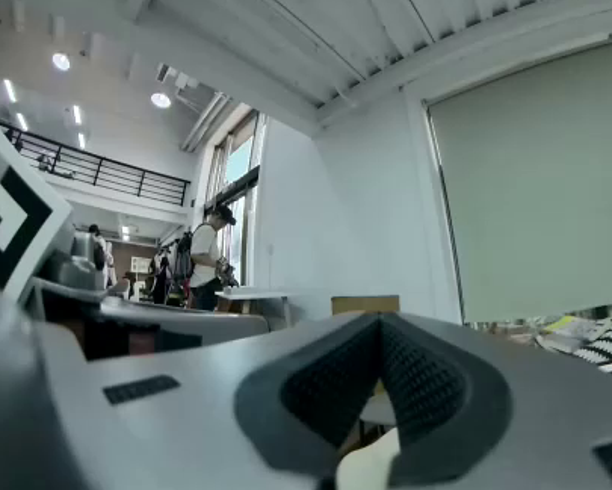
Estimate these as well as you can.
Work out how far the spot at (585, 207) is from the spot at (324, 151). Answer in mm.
2318 millimetres
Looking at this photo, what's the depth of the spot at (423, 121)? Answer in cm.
146.2 centimetres
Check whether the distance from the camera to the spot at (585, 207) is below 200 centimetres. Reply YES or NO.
YES
